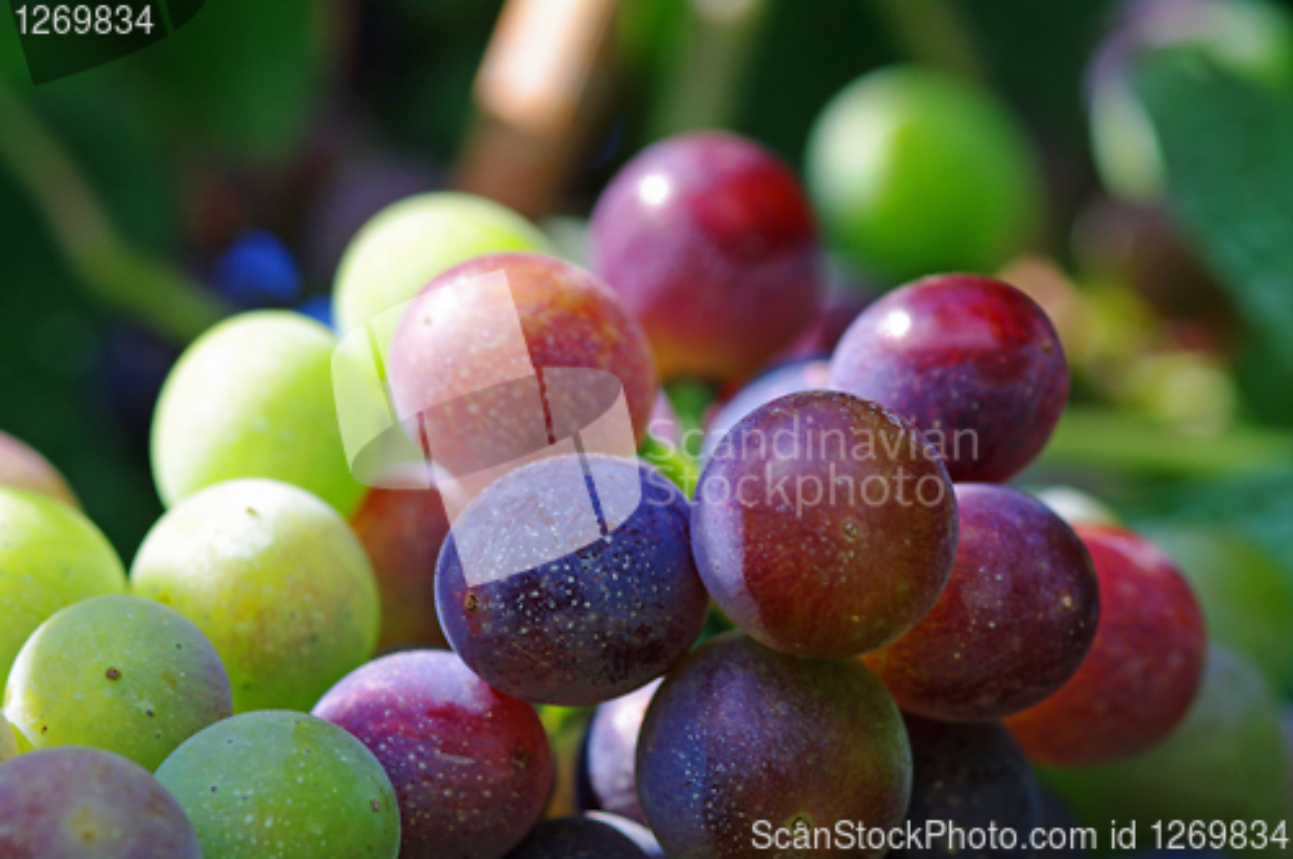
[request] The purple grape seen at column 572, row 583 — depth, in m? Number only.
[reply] 0.095
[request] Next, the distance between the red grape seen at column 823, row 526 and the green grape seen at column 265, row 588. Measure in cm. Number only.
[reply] 3.6
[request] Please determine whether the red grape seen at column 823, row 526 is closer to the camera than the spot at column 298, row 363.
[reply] yes
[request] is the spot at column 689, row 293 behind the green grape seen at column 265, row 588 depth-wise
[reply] yes
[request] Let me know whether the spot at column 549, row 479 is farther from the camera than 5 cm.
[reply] yes
